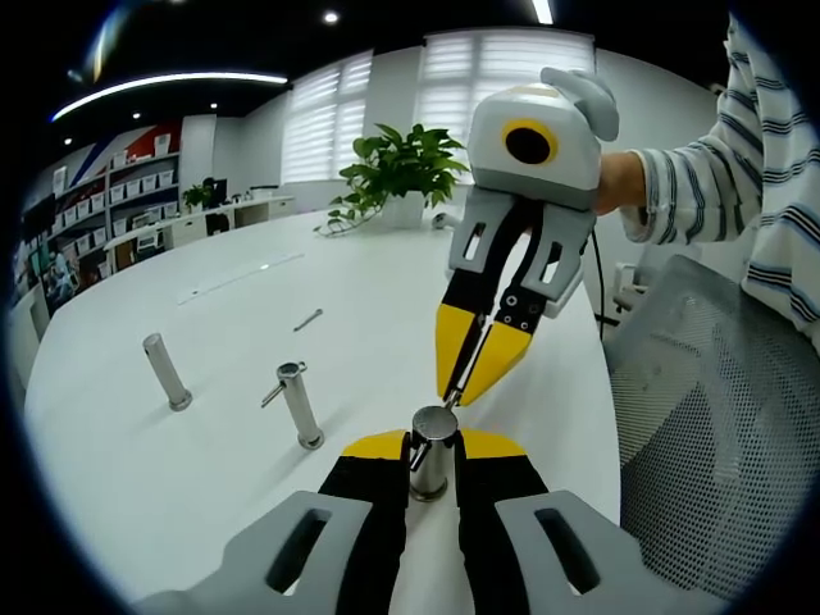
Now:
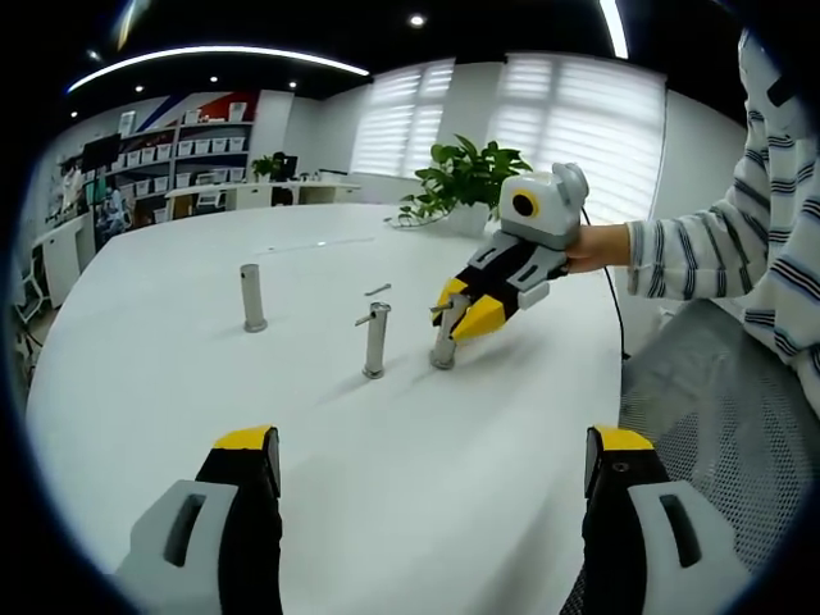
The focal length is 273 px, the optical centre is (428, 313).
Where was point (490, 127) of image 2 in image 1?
[414, 113]
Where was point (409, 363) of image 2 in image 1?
[351, 417]
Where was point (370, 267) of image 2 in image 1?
[300, 290]
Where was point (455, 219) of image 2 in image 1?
[389, 213]
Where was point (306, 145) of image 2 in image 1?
[234, 165]
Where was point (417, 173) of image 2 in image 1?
[341, 173]
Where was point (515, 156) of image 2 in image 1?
[444, 136]
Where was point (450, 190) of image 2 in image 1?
[378, 184]
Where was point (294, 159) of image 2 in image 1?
[223, 182]
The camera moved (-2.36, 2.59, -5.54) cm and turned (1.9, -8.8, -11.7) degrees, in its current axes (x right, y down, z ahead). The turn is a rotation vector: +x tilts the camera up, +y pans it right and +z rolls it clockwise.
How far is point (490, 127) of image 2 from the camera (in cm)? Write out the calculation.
In image 1: (414, 113)
Lens distortion: too large to triangulate
Depth by eye ≈ 227.5 cm
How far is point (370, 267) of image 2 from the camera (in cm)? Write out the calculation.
In image 1: (300, 290)
Lens distortion: too large to triangulate
Depth by eye ≈ 45.0 cm
